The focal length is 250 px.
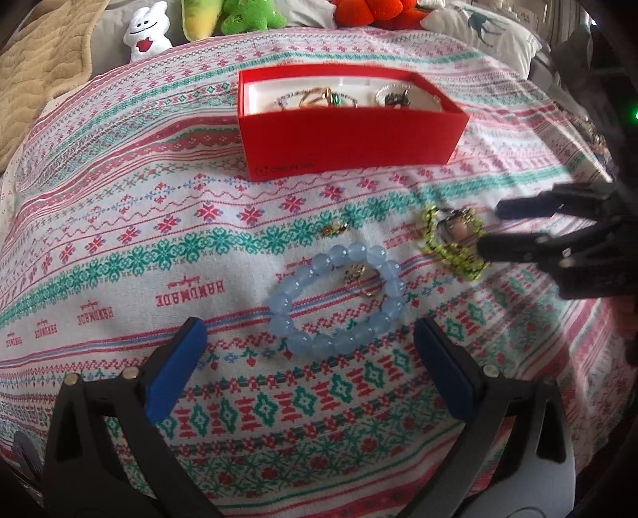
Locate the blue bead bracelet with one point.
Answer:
(337, 296)

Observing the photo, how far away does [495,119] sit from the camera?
26.1cm

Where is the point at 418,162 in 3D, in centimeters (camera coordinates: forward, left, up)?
(18.5, -9.3, 7.6)

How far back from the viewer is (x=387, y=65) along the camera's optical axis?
31.0 centimetres

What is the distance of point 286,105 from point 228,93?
0.113m

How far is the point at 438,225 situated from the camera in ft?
0.502

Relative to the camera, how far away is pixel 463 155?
19.8 centimetres

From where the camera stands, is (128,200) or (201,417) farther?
(128,200)

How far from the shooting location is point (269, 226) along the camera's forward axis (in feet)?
0.487

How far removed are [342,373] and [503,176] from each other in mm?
246

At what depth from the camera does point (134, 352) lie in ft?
0.328

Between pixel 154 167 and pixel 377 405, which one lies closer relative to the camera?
pixel 377 405

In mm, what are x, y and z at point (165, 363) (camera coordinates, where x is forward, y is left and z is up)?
(69, 50, -39)

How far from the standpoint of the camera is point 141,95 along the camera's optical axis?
0.244m

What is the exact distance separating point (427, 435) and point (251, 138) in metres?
0.192

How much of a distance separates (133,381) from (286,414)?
2.55 inches

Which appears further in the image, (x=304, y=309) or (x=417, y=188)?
(x=417, y=188)

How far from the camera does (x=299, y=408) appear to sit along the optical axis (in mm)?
92
